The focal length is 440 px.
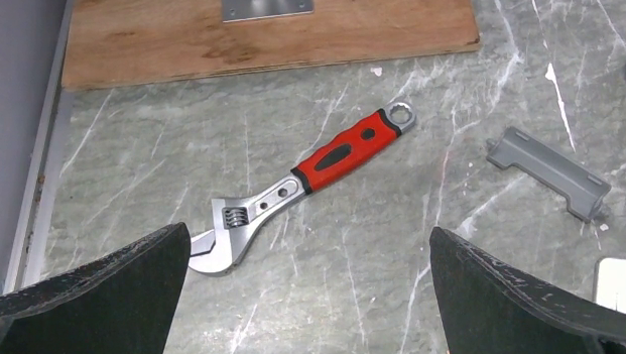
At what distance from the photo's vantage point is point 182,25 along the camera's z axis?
1.569 ft

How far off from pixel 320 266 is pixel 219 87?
0.710 ft

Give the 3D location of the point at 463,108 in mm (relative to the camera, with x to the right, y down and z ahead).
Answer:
(150, -68, 431)

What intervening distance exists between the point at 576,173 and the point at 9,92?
1.845ft

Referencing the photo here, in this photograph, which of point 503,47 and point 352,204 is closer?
point 352,204

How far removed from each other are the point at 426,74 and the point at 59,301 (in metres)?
0.423

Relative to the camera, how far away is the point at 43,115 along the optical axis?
1.588ft

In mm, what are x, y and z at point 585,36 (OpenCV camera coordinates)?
(289, -149, 452)

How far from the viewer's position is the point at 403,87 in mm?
445

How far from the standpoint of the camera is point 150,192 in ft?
1.386

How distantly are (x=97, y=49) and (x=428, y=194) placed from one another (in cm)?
38.0

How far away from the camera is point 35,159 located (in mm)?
466

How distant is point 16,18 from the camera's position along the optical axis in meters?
0.470

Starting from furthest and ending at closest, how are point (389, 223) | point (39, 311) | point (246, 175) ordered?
point (246, 175)
point (389, 223)
point (39, 311)

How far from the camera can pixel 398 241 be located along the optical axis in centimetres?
38.7

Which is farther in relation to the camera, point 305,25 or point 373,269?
point 305,25

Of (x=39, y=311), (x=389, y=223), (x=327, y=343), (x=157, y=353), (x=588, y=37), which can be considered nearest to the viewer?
(x=39, y=311)

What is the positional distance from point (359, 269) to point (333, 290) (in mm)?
29

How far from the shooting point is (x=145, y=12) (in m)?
0.488

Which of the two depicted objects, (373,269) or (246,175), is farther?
(246,175)

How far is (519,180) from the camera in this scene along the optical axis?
39.9 centimetres

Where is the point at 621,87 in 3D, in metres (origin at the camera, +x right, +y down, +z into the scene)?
(0.311, -0.090, 0.427)

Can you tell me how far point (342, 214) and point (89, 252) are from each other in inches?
9.37
